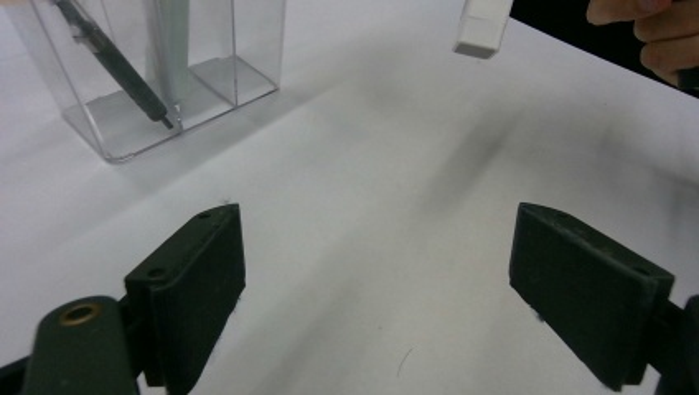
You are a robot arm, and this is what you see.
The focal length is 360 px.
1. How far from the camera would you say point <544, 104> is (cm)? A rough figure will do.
about 34 cm
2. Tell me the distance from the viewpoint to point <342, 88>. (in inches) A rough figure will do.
about 11 in
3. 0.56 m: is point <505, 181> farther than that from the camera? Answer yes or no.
no
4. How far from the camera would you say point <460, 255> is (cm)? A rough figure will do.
about 20 cm
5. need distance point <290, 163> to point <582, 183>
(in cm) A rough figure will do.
about 22 cm
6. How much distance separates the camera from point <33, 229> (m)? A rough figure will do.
about 0.16 m
